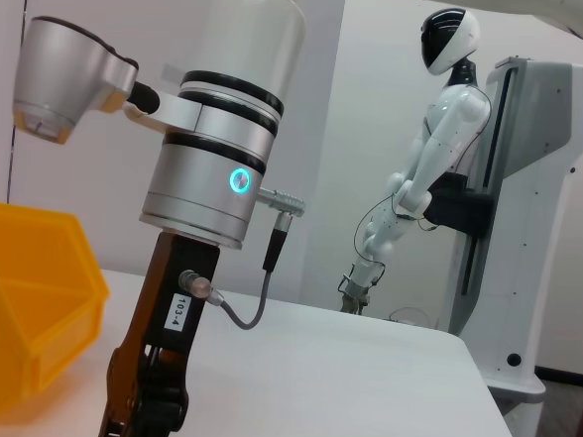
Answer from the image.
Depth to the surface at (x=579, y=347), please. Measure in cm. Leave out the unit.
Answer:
284
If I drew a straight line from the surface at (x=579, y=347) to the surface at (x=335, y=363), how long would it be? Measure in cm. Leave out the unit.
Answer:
263
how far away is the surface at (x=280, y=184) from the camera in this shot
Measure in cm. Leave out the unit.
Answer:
79
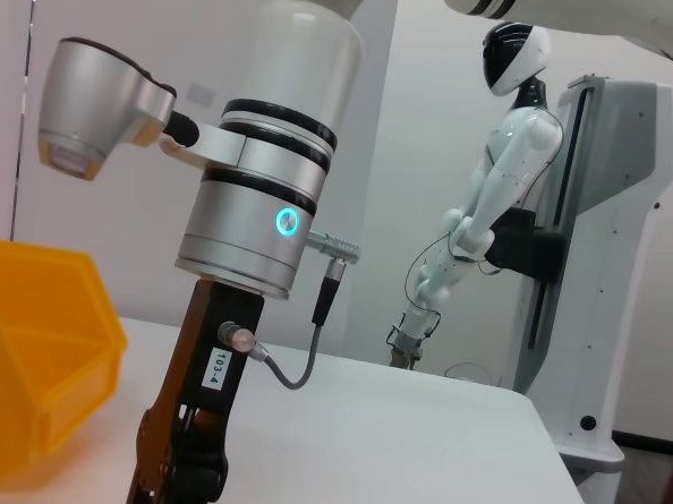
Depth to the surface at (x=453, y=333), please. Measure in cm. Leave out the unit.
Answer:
278
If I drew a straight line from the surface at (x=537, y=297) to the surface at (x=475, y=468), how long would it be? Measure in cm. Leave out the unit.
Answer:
158
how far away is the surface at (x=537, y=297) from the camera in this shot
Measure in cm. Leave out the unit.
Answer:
204
